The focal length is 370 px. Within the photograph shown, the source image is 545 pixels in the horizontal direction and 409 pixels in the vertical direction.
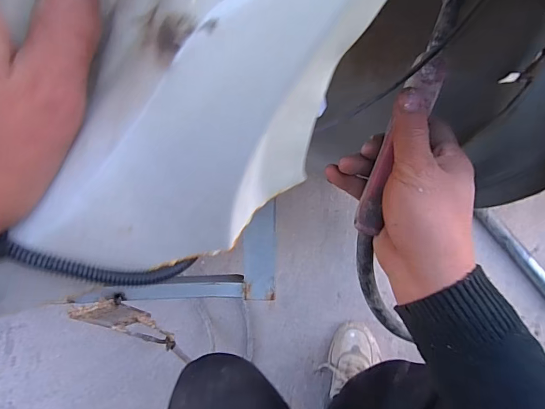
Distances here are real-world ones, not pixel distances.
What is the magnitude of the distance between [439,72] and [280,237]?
0.628 meters

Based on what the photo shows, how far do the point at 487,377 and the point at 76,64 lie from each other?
308 mm

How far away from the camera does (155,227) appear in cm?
16.7

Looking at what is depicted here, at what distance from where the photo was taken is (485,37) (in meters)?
0.469

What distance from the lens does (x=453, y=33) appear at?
30.1 cm

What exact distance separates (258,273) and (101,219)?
0.322 m

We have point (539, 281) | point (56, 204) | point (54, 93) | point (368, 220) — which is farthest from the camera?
point (539, 281)

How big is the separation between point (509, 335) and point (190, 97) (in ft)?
0.875

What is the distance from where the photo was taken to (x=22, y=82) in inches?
4.83

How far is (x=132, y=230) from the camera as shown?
6.49 inches

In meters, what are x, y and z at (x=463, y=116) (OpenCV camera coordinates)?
(0.261, -0.122, 0.532)

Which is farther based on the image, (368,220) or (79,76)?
(368,220)

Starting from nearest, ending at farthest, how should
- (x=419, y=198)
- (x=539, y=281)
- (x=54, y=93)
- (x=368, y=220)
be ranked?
1. (x=54, y=93)
2. (x=419, y=198)
3. (x=368, y=220)
4. (x=539, y=281)

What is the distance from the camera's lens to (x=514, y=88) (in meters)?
0.502

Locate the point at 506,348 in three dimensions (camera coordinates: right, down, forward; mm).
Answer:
(155, 96, 267)

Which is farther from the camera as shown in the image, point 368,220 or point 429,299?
point 368,220

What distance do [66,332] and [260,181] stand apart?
912 millimetres

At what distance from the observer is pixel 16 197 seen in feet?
0.449

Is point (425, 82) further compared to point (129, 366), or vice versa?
point (129, 366)

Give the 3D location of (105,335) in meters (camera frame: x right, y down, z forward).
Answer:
(-0.400, 0.310, 0.860)

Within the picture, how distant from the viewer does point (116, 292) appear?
1.501ft

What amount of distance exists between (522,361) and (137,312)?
1.446 ft

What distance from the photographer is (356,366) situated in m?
0.764
